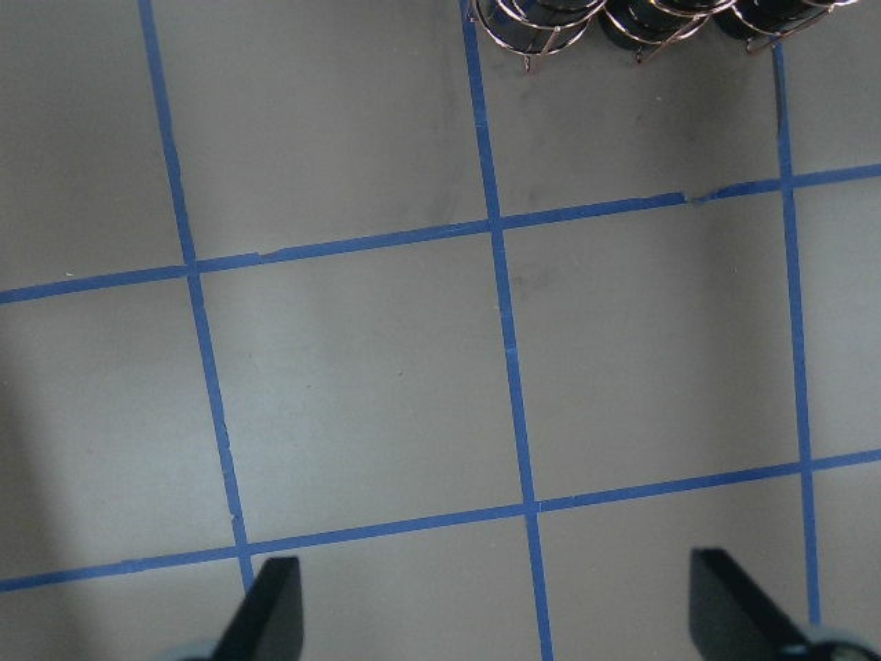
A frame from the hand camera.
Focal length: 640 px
How far in front of the end effector tip, along its axis, is the basket seen at 649,21 (centimetres)? Roughly is fine. Something like 29 cm.
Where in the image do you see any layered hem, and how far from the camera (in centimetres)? This photo doesn't show any layered hem.
